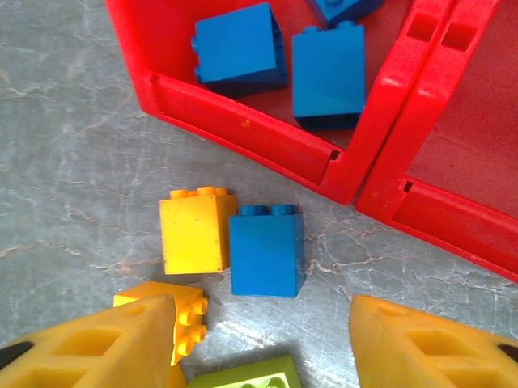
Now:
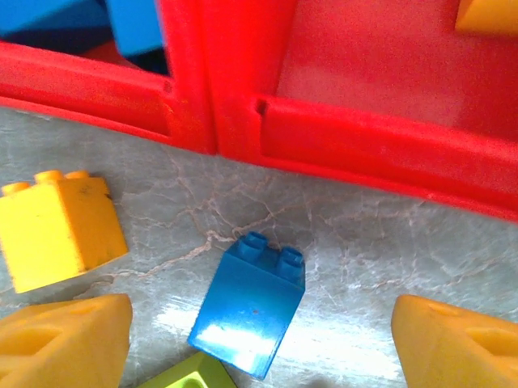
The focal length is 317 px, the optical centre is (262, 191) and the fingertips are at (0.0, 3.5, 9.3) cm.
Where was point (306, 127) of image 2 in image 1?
[438, 209]
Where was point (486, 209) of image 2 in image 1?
out of view
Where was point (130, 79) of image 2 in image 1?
[302, 139]
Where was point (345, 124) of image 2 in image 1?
[471, 215]
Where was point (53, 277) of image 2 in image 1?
[194, 269]
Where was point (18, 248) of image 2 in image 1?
[174, 240]
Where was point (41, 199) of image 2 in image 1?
[202, 208]
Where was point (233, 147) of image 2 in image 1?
[368, 206]
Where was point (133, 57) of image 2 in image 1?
[299, 118]
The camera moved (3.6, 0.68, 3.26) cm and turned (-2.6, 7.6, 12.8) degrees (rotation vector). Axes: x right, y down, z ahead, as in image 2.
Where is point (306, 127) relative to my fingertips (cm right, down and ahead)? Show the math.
Same point in image 1: (438, 209)
Lens distortion: small
Corrected for the turn = (438, 209) rotated by (2.6, -7.6, -12.8) degrees = (385, 161)
Disparity in x = 385 − 306 = 79 px
Pixels from centre = 385 − 262 = 123 px
Depth = (focal length × move right − pixels from centre × move ahead) / disparity = (317 × 3.6 − 123 × 3.26) / 79 = (1141.2 − 400.98) / 79 = 740.22 / 79 = 9.4 cm
Right of the camera = (x − centre x) × depth / focal length = (306 − 262) × 9.4 / 317 = 1.3 cm
Down from the camera = (y − centre y) × depth / focal length = (127 − 191) × 9.4 / 317 = -1.9 cm
Offset = (right, down, depth) − fingertips = (1.3, -1.9, 9.4) − (0.0, 3.5, 9.3) = (1.3, -5.4, 0.1) cm
Between the fingers? no
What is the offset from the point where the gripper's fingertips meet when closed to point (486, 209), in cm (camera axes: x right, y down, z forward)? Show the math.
Same point in image 1: out of view, so can't triangulate
Depth ≈ 10.0 cm
Right of the camera = (x − centre x) × depth / focal length = (486 − 262) × 10.0 / 317 = 7.1 cm
Down from the camera = (y − centre y) × depth / focal length = (209 − 191) × 10.0 / 317 = 0.6 cm
Offset = (right, down, depth) − fingertips = (7.1, 0.6, 10.0) − (0.0, 3.5, 9.3) = (7.1, -2.9, 0.7) cm
Between the fingers? no
